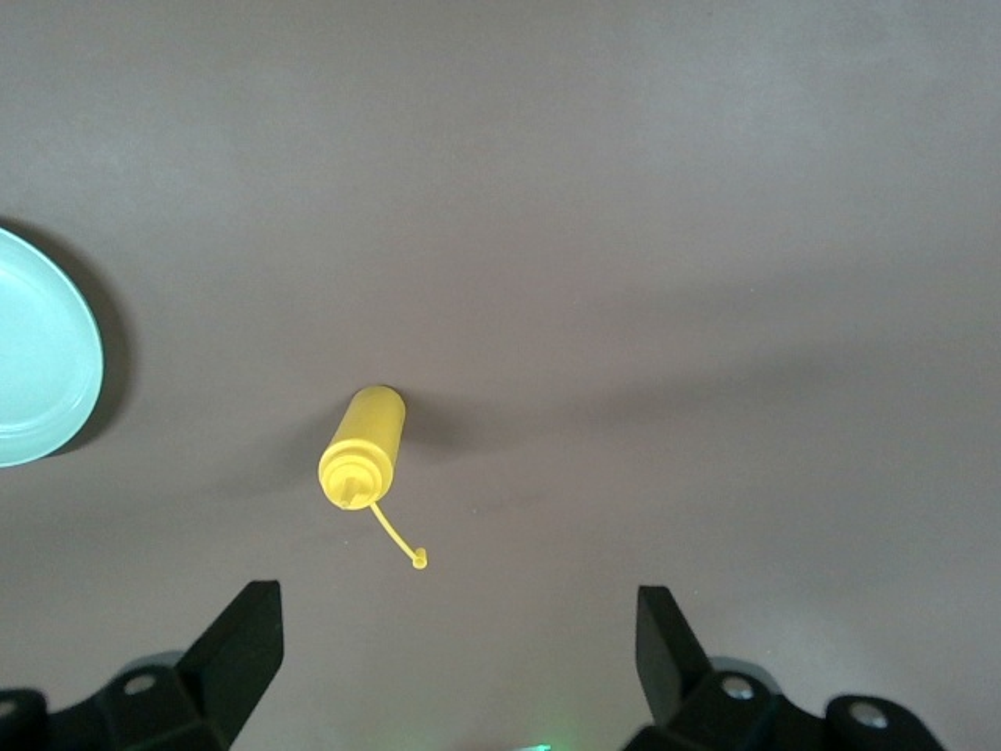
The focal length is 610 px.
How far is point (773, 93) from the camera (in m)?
0.481
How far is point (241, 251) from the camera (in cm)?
47.7
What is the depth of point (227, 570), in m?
0.550
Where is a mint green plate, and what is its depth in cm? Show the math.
Position in the image: (50, 340)
Opposite edges: (51, 262), (51, 451)
Span in pixels = 451 - 262 = 189 px
Real span ≈ 15.1 cm
Distance from the camera = focal length × real span / span in pixels = 610 × 15.1 / 189 = 48.7 cm
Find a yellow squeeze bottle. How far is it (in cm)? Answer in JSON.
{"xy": [360, 457], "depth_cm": 39.3}
